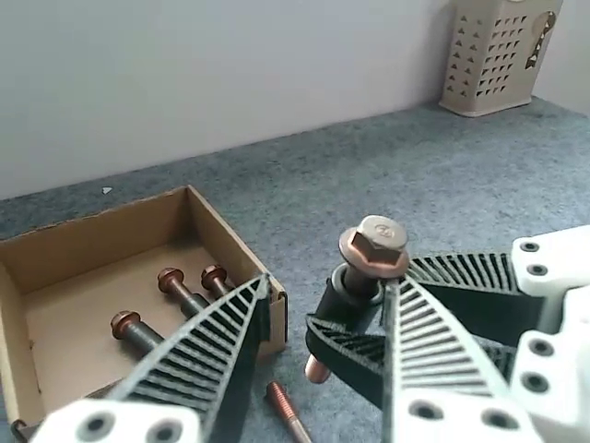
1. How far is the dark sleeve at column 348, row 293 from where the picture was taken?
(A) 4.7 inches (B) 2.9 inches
A
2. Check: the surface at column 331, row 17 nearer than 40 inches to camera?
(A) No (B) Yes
B
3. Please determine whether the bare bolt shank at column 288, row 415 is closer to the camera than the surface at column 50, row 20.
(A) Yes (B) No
A
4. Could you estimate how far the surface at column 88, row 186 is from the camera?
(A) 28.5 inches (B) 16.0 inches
B
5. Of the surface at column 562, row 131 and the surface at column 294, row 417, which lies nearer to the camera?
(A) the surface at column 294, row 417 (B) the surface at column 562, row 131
A
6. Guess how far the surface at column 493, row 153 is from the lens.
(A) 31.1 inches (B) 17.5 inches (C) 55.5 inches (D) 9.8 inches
B
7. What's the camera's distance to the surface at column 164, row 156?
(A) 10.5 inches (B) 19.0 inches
B
